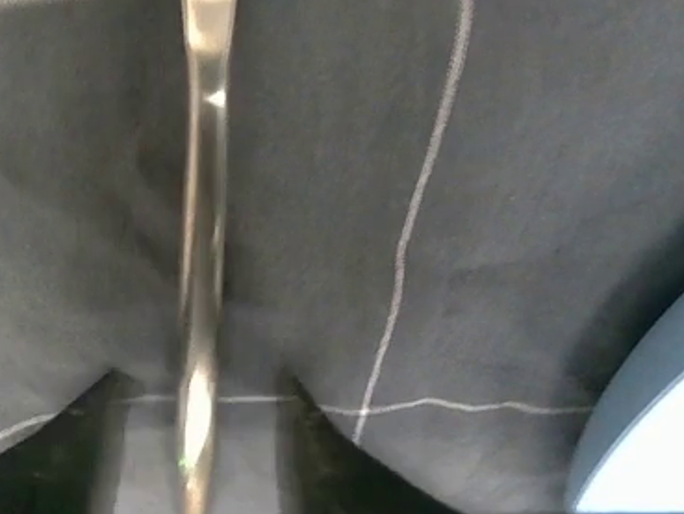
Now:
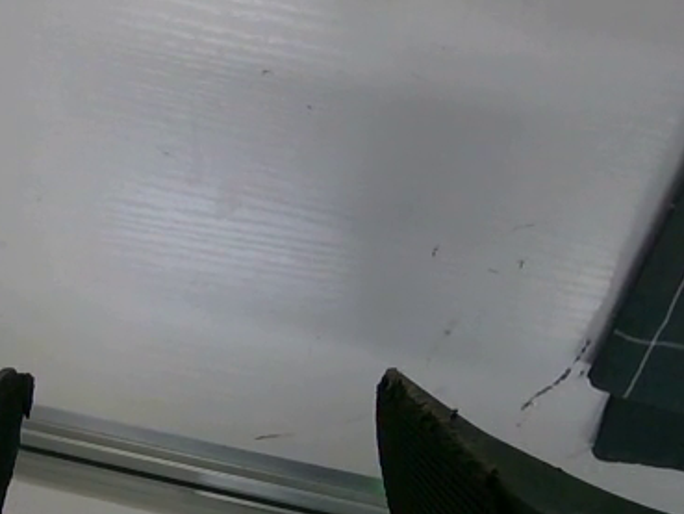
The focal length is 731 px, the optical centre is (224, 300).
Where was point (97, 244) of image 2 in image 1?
out of view
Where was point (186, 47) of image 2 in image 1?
out of view
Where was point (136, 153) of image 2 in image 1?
out of view
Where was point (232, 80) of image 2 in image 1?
out of view
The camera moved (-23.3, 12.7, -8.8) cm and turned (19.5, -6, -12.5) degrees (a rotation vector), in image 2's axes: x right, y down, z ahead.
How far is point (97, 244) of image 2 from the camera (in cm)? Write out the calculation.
Same point in image 1: out of view, so can't triangulate
Depth by eye ≈ 30.0 cm
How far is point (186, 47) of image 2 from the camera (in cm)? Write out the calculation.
Same point in image 1: out of view, so can't triangulate
Depth by eye ≈ 25.8 cm
